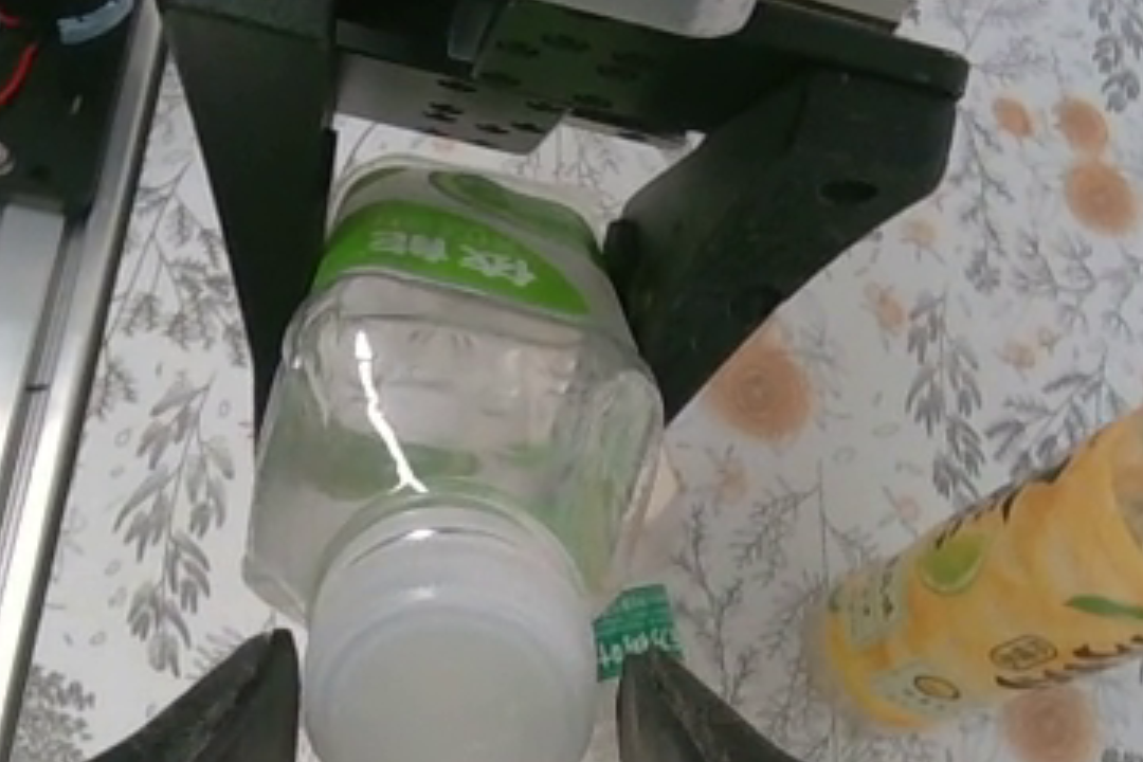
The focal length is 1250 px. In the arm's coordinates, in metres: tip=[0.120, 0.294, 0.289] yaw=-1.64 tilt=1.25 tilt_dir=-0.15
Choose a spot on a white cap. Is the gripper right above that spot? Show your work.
White cap: pixel (452, 652)
Going straight down, the gripper lands at: (455, 673)
Error right in the image ≈ -0.003 m
Error up in the image ≈ 0.000 m
Image right, in the arm's axes = (cos(yaw), sin(yaw)) = (cos(-1.64), sin(-1.64)) = (-0.069, -0.998)
Image up, in the arm's axes = (-sin(yaw), cos(yaw)) = (0.998, -0.069)
Move = error right · image right + error up · image up = -0.003 · (-0.069, -0.998) + 0.000 · (0.998, -0.069) = (0.000, 0.003) m
New position = tip + move = (0.120, 0.294) + (0.000, 0.003) = (0.120, 0.297) m
Distance to move = √(0.000² + 0.003²) = 0.003 m
Lined up (within 0.02 m)? 0.003 < 0.02, so yes
